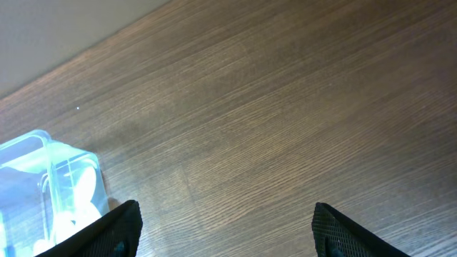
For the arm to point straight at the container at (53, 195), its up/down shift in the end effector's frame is 10.3 cm down.
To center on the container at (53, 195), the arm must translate left.
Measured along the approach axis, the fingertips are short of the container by 12.7 cm.
